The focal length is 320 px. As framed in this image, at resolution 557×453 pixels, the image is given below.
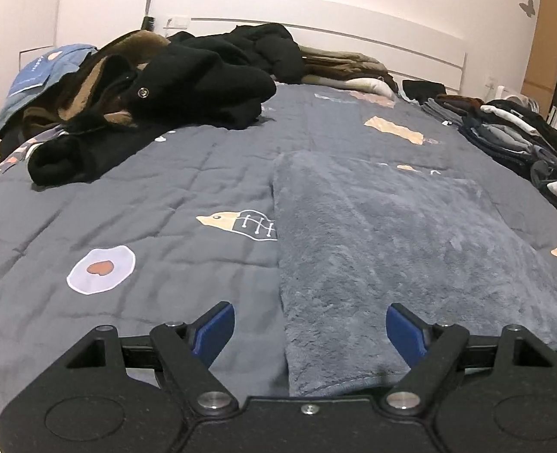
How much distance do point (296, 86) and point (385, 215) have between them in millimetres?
1164

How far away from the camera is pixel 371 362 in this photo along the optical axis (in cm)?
17.5

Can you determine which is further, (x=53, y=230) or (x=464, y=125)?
(x=464, y=125)

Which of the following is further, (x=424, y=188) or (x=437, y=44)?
(x=437, y=44)

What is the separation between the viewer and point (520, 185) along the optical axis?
26.27 inches

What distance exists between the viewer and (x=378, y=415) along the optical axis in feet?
0.177

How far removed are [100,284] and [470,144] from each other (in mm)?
1184

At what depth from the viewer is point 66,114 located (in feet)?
1.766

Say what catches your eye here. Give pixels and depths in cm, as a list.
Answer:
- grey fleece garment (387, 246): 26.8 cm
- grey quilted bedspread (128, 186): 39.7 cm
- white headboard (344, 31): 157.9 cm

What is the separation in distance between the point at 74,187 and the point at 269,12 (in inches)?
64.90

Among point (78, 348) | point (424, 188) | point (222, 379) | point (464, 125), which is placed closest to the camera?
point (78, 348)

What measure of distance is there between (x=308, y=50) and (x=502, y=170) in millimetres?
1074

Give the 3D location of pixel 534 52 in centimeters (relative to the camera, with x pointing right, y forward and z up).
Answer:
(167.7, 140.4, 119.7)

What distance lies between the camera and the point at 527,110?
73.6 centimetres

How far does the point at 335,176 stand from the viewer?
363 millimetres

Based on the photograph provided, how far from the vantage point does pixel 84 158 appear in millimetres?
391

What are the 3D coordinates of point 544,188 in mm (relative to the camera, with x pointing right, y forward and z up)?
(700, 636, 106)

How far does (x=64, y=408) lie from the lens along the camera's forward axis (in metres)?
0.049
